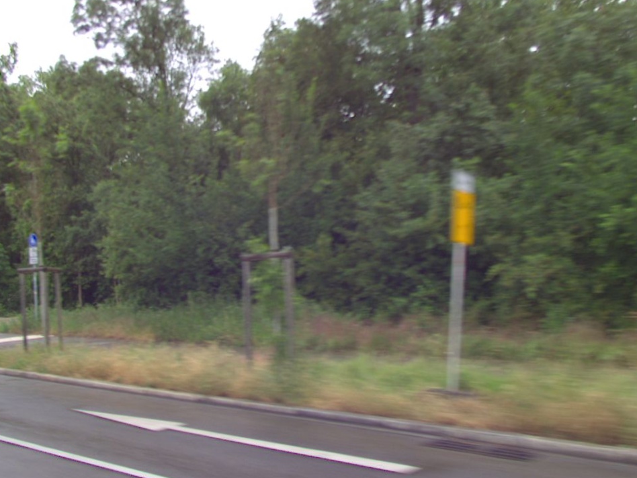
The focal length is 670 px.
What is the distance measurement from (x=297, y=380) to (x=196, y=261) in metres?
10.8

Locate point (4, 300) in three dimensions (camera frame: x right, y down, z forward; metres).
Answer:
(-17.13, 3.21, 34.78)

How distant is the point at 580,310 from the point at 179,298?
11083 mm

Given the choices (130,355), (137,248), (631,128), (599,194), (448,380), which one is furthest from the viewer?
(137,248)

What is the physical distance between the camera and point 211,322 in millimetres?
17364

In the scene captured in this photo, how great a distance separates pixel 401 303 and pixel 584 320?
407 cm

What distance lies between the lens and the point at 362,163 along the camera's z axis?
2025 cm

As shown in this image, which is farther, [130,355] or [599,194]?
[599,194]

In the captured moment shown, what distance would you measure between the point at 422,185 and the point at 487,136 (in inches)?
105

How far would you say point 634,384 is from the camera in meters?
7.14

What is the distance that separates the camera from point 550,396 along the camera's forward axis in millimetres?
6950

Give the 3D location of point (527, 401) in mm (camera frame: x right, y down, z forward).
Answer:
(2122, 1628, 7077)

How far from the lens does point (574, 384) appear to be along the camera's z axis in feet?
23.5

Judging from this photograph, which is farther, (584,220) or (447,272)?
(447,272)

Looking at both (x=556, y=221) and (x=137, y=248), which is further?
(x=137, y=248)

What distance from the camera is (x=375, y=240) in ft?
56.9

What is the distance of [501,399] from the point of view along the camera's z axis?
7281mm

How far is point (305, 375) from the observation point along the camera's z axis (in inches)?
335

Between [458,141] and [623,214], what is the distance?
540 centimetres

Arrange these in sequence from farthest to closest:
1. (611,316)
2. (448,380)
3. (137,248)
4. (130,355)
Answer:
(137,248) → (611,316) → (130,355) → (448,380)

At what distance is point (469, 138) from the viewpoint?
18.0 meters

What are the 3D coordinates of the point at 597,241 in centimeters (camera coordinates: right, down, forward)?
(567, 8, 1460)

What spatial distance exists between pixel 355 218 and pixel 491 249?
374 centimetres
